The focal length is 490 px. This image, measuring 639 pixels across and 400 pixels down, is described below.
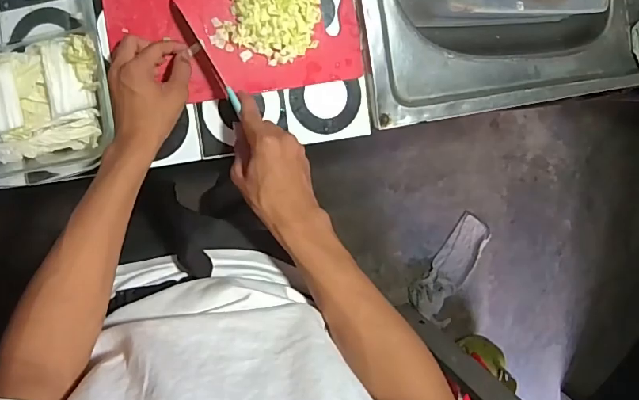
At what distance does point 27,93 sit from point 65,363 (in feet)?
0.915

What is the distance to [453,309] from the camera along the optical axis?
1697 millimetres

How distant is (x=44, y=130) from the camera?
44.5cm

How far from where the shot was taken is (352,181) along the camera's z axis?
1.480 m

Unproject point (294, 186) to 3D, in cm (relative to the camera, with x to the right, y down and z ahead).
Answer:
(-2.4, -1.2, 45.6)

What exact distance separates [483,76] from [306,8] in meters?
0.257

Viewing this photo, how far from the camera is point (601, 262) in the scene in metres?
1.938

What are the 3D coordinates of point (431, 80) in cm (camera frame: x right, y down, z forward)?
(14.3, -14.0, 58.0)

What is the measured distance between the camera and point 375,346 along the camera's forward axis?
0.411 meters

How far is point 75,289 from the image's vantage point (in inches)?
13.56

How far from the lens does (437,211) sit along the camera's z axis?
1601 mm

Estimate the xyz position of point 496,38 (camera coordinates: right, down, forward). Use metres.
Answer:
(0.292, -0.238, 0.708)

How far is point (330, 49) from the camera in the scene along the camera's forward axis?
53.9cm

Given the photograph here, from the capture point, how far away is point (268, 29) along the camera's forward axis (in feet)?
1.625
